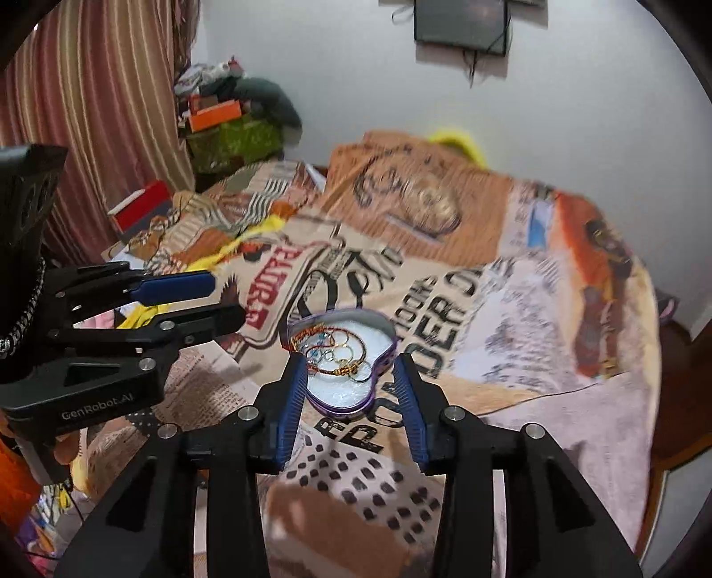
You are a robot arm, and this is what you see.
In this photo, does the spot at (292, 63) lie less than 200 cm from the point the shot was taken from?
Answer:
Yes.
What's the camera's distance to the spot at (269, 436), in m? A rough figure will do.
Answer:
I'd say 0.07 m.
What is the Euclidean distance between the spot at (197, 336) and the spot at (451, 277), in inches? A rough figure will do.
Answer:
~11 in
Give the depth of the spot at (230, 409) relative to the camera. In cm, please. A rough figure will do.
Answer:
Depth: 22 cm.
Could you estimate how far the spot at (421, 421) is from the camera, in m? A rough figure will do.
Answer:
About 0.08 m.
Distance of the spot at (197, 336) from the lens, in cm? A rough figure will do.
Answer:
It's about 12 cm away.
